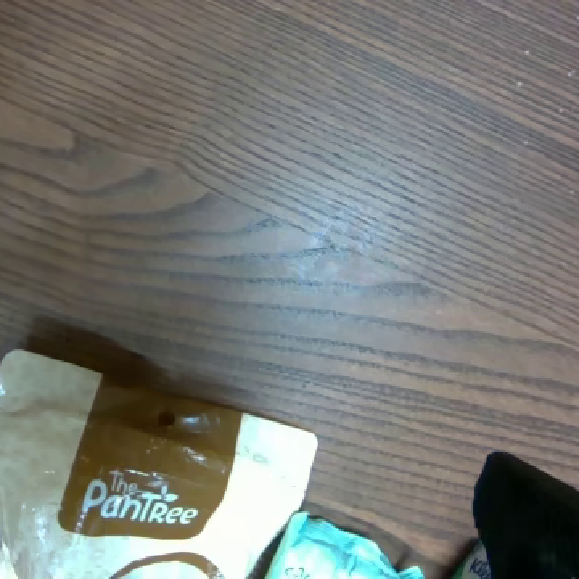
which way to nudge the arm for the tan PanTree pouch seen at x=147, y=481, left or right left
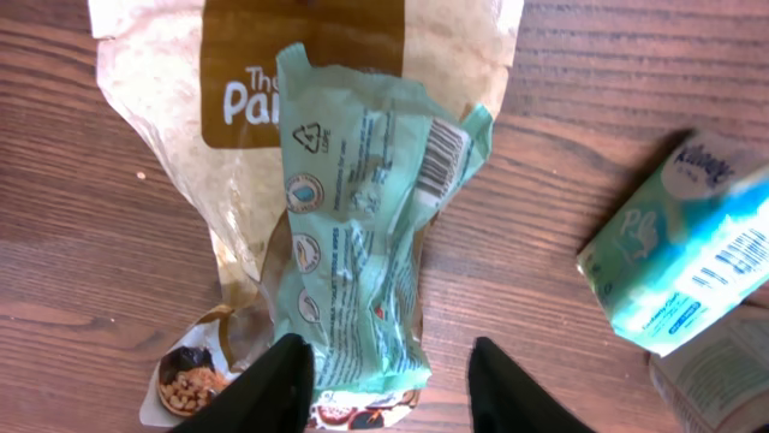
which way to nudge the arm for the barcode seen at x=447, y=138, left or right right
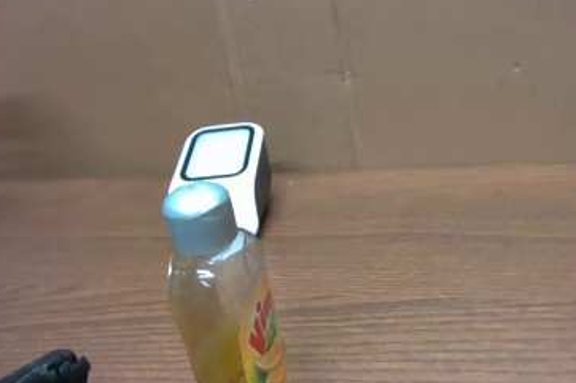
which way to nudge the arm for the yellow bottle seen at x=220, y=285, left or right left
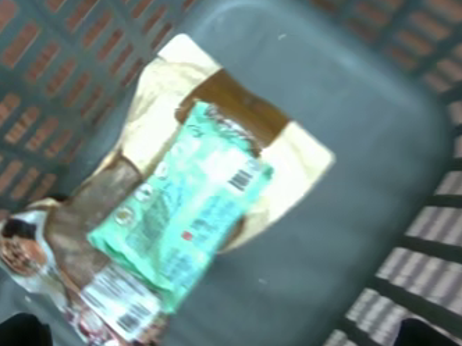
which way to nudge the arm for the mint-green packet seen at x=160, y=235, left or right left
